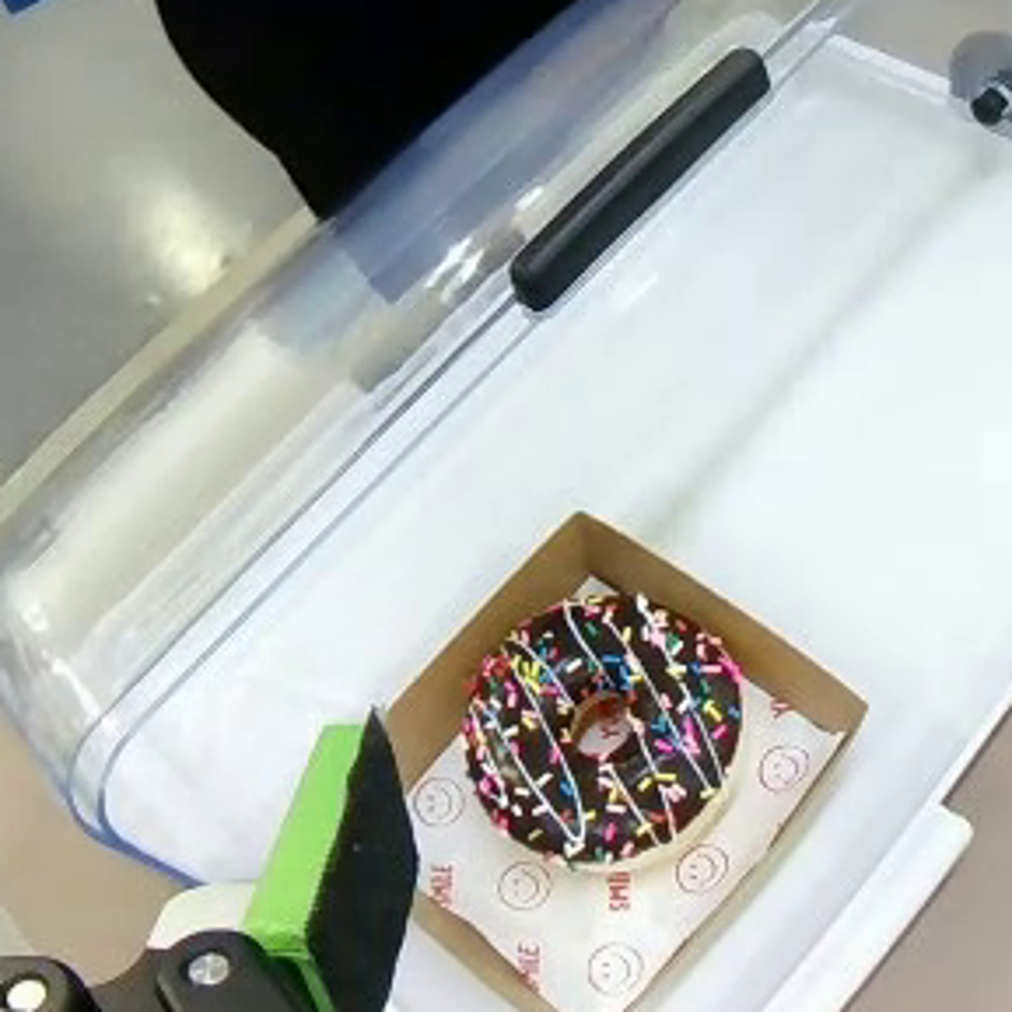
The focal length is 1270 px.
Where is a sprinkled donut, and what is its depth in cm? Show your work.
Location: (604, 712)
Endpoints: (536, 850), (664, 609)
Apparent size = sqrt((664 - 536)**2 + (850 - 609)**2) = 273 px
Physical size ~ 9.0 cm
Depth = focal length * physical size / apparent size = 1270 * 9.0 / 273 = 41.9 cm
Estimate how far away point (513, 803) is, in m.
0.384
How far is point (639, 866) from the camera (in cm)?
38.6
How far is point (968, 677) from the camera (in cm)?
42.1
